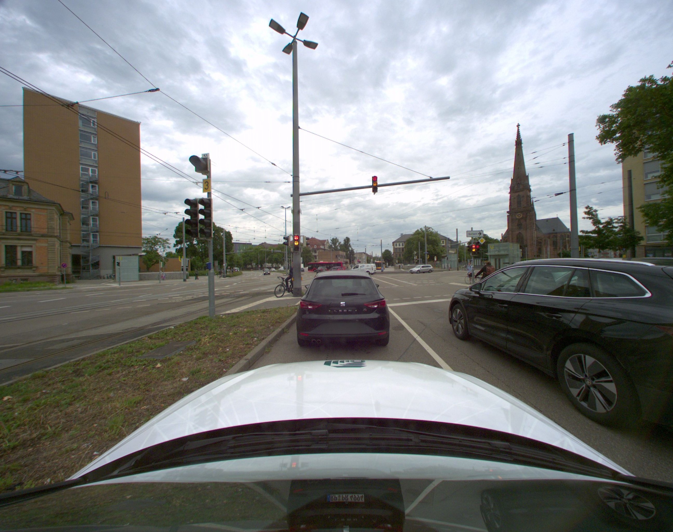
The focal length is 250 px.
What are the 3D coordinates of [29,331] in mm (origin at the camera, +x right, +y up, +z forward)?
(-8623, -1820, 6965)

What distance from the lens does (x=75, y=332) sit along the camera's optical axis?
6717 millimetres

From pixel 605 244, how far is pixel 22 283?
62.3 meters

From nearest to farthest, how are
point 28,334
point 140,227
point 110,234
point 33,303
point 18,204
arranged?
1. point 28,334
2. point 33,303
3. point 18,204
4. point 110,234
5. point 140,227

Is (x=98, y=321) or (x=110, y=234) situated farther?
(x=110, y=234)

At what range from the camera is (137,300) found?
1444 centimetres

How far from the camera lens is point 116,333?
21.2 feet

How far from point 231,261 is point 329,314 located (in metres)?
65.0

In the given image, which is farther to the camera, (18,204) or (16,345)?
(18,204)

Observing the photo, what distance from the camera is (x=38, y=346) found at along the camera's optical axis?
5.47 meters

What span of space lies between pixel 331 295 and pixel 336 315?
358 millimetres

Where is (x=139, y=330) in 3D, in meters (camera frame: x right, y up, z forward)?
(-5.45, -1.75, 6.81)

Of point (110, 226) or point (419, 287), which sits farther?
point (110, 226)

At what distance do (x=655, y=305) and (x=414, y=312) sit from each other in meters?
6.32

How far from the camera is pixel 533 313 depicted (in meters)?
3.24

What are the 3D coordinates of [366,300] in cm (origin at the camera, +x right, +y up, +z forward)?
(43, -62, 433)

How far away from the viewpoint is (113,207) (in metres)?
58.6

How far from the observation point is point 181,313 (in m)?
9.15

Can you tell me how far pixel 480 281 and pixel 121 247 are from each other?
255 ft

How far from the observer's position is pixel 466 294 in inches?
197

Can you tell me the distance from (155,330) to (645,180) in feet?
173

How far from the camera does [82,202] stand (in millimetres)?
53632

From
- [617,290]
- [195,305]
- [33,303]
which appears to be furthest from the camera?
[33,303]
